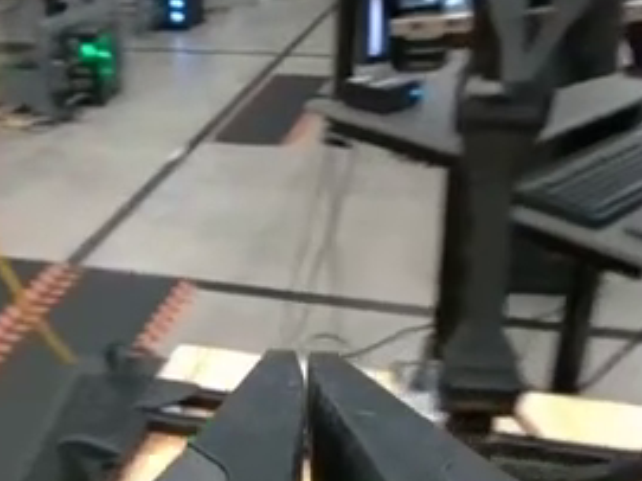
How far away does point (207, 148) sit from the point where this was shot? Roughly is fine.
411cm.
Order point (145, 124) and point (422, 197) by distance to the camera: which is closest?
Point (422, 197).
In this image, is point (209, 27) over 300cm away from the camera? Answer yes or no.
Yes.
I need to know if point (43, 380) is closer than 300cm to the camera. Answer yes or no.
Yes.
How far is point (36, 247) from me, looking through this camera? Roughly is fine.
309cm.
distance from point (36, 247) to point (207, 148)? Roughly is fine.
128cm.
